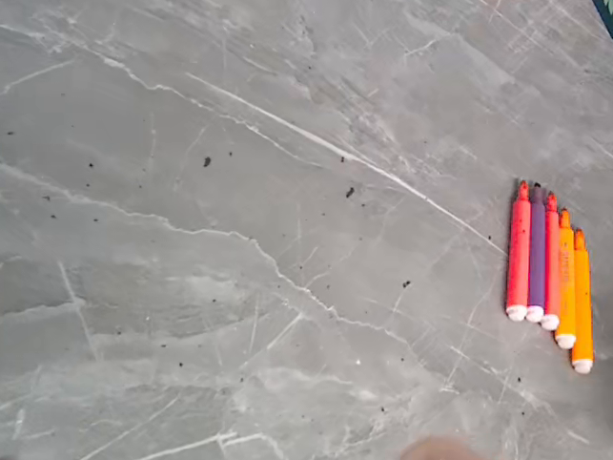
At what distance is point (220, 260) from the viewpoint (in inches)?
15.54

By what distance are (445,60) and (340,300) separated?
0.839ft

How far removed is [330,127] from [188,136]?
0.103 metres

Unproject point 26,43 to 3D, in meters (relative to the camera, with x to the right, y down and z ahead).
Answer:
(-0.152, -0.102, 0.401)

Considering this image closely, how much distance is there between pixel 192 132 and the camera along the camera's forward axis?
422mm

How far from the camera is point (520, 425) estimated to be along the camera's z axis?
43.4cm

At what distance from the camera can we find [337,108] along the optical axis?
481mm

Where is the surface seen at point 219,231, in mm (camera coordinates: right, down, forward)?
(-46, -2, 402)

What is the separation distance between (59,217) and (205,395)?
0.113m

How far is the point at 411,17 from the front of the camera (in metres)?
0.565

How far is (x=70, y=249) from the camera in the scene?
365 mm

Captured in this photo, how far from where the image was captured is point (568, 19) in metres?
0.702

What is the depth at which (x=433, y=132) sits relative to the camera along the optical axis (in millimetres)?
516

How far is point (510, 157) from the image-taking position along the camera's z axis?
545 mm

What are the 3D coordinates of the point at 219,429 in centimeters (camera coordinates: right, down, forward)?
(-3.8, 9.2, 35.9)

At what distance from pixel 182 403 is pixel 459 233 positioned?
228 millimetres
